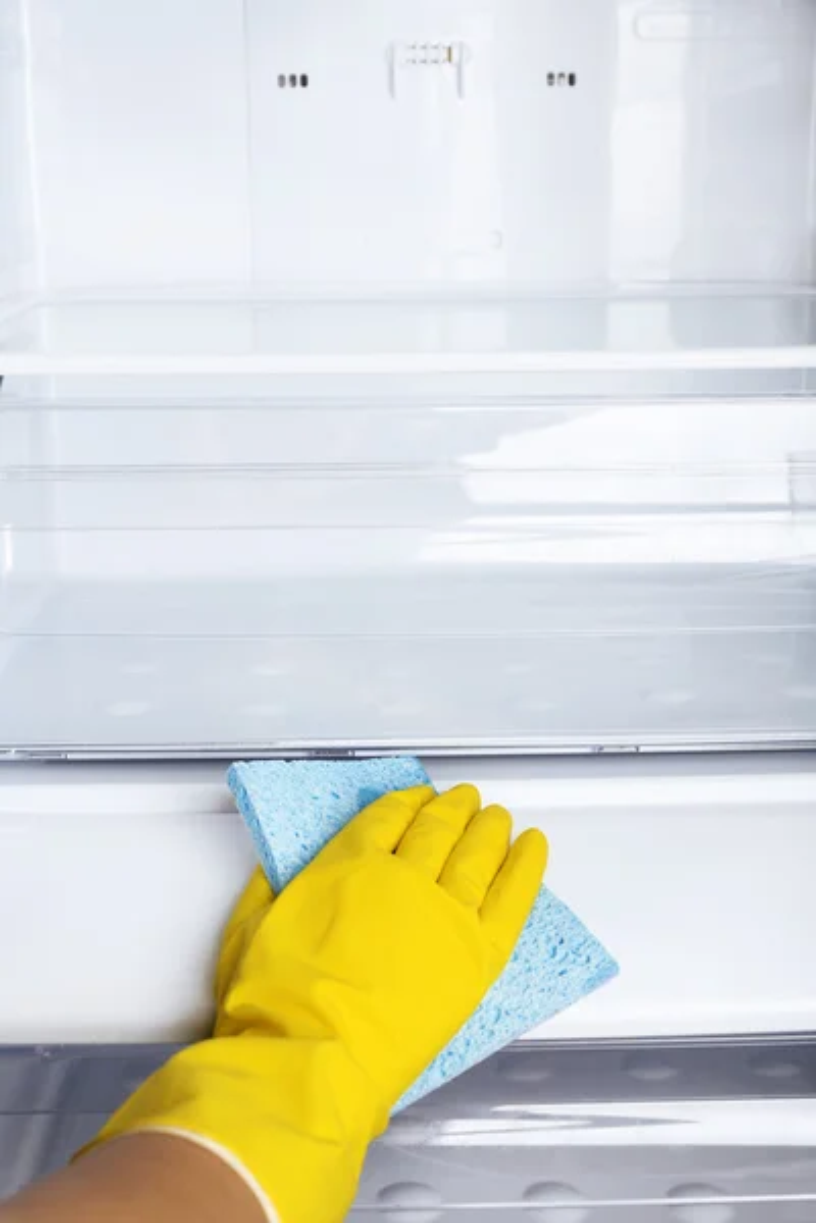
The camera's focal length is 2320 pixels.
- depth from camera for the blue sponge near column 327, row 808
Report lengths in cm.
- around 111.9 cm
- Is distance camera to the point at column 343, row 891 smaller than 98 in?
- yes
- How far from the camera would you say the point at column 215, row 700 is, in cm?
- around 136.3 cm
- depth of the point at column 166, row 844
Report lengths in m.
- around 1.122 m
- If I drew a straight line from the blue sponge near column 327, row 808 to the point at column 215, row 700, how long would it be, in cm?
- around 25.8 cm
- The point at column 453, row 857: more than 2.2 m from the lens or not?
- no
